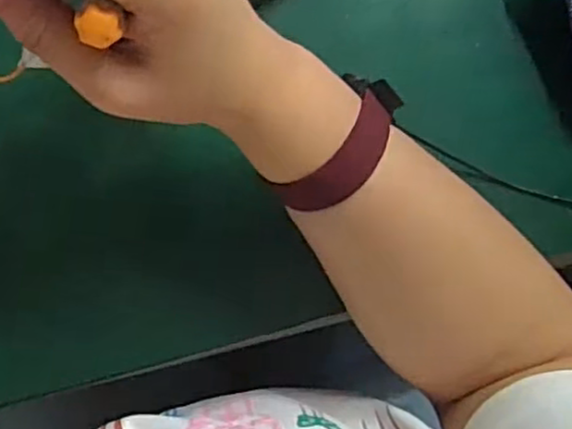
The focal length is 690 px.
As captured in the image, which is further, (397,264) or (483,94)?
(483,94)

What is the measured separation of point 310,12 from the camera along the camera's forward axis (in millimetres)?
369

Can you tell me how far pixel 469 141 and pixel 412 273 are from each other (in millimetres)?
115

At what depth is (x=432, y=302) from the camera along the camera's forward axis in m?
0.314

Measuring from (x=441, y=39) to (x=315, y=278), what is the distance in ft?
0.506

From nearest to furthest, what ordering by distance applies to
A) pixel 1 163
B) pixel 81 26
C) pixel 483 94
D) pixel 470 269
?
1. pixel 81 26
2. pixel 470 269
3. pixel 1 163
4. pixel 483 94

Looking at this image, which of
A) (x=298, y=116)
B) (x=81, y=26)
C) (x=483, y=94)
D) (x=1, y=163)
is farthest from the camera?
(x=483, y=94)

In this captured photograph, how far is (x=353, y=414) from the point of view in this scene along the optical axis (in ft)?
1.184

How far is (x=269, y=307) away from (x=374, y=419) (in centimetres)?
7.5

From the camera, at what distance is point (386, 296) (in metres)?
0.322

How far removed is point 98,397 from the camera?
54.0cm

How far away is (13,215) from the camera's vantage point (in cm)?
35.7

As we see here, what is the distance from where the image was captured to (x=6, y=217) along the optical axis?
14.04 inches

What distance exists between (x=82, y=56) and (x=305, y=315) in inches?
7.47

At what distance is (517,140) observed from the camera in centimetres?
39.7

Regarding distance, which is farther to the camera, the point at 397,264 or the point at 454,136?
the point at 454,136

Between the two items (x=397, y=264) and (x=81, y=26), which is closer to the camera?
(x=81, y=26)

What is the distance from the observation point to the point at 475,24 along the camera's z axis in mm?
384

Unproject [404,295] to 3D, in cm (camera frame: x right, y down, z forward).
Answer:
(5.4, 3.5, 31.7)

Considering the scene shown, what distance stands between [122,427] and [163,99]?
168mm

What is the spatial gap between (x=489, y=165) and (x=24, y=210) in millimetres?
255

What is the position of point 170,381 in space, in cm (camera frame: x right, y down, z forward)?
(-9.1, 12.9, 56.0)

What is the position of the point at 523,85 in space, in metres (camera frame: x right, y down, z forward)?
(0.136, -0.075, 0.388)
